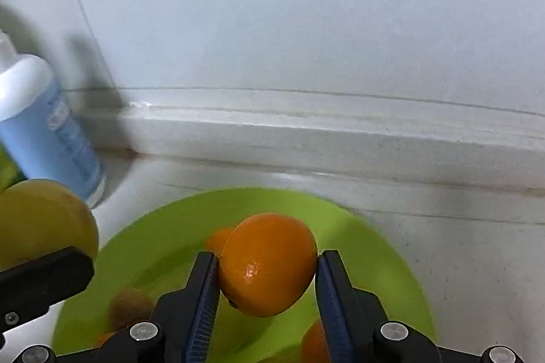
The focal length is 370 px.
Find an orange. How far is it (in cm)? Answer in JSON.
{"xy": [267, 262], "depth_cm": 10.8}
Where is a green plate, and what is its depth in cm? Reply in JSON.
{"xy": [153, 253], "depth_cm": 22.9}
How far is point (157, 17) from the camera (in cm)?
23.0
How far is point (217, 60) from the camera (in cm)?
24.7
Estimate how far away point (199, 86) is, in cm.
26.7
